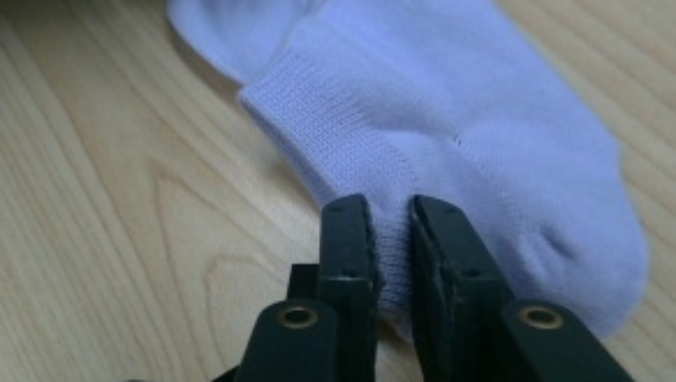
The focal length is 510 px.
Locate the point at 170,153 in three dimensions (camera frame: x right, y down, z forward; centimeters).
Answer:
(-4.3, -0.9, 13.0)

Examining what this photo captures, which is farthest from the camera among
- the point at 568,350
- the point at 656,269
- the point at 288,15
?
the point at 288,15

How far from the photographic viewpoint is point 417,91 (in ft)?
0.321

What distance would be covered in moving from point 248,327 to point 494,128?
6.6 cm

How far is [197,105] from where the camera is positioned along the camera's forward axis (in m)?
0.137

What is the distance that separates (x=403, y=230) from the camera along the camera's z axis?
0.304ft

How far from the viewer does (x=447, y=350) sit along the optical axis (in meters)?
0.072

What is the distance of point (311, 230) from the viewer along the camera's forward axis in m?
0.119

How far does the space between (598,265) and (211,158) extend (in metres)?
0.091

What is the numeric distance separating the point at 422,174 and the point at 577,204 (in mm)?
28

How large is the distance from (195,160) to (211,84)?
2.5 centimetres

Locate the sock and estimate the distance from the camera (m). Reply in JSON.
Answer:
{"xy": [454, 126], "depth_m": 0.098}

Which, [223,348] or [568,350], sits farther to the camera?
[223,348]

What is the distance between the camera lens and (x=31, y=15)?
0.505 ft

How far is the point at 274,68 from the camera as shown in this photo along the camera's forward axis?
0.094 m

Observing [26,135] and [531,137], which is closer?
[531,137]

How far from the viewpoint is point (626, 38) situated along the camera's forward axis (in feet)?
0.483

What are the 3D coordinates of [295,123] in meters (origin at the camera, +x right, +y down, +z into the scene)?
(-0.008, -0.012, 0.094)
